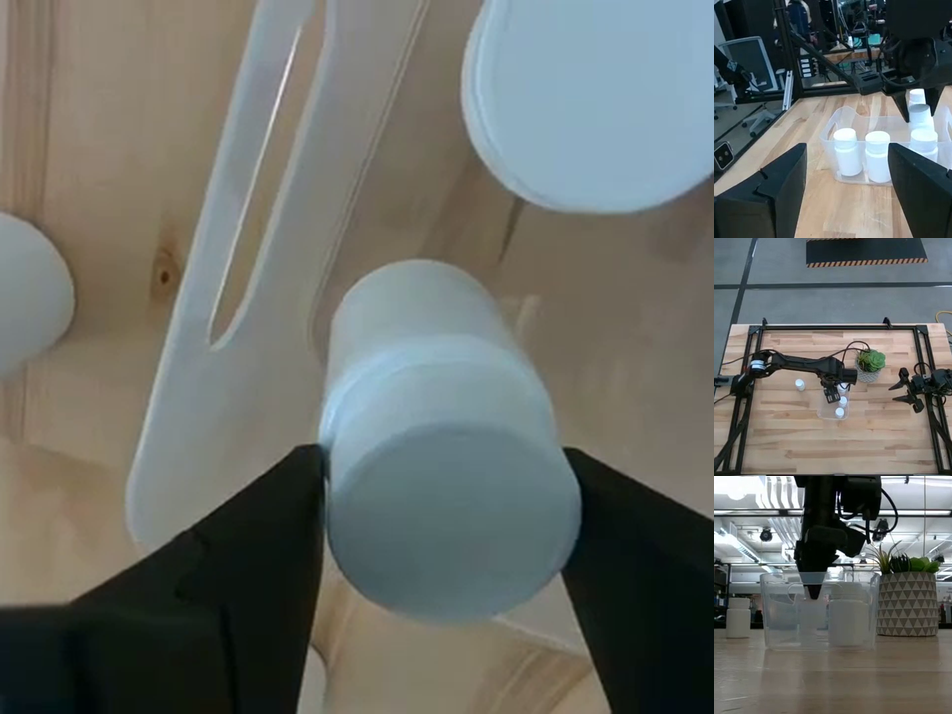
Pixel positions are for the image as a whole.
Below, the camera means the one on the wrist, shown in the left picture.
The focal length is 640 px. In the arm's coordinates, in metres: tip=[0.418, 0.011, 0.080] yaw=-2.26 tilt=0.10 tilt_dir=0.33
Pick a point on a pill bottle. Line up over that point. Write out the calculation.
Pill bottle: pixel (438, 470)
Spot straight below the gripper: (439, 476)
Offset right in the picture ≈ 0.000 m
Offset up in the picture ≈ 0.011 m
Picture right, in the arm's axes = (cos(yaw), sin(yaw)) = (cos(-2.26), sin(-2.26)) = (-0.636, -0.772)
Picture up, in the arm's axes = (-sin(yaw), cos(yaw)) = (0.772, -0.636)
Move = offset right * picture right + offset up * picture up = 0.000 * (-0.636, -0.772) + 0.011 * (0.772, -0.636) = (0.008, -0.007) m
Target = tip + move = (0.418, 0.011) + (0.008, -0.007) = (0.426, 0.004) m
Distance to move = sqrt(0.008^2 + (-0.007)^2) = 0.011 m
Lined up already (within 0.02 m)? 0.011 < 0.02, so yes
